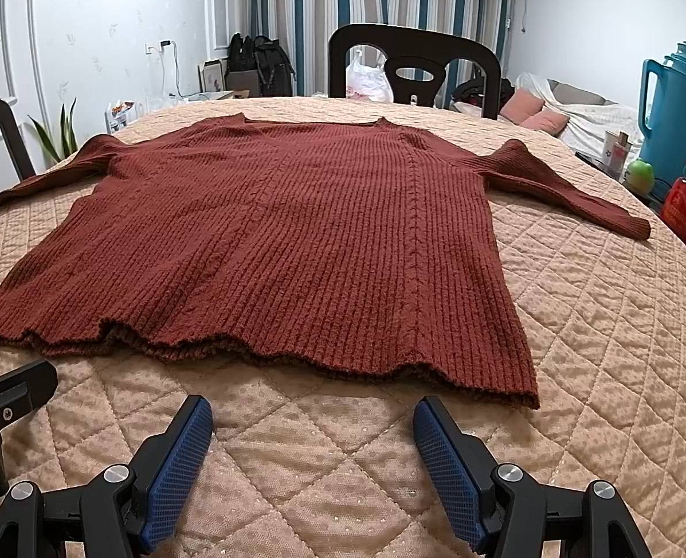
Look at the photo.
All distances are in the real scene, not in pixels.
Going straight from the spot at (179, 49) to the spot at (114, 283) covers 3118mm.
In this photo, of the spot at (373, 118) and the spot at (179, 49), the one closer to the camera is the spot at (373, 118).
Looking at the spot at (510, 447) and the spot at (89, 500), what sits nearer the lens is the spot at (89, 500).
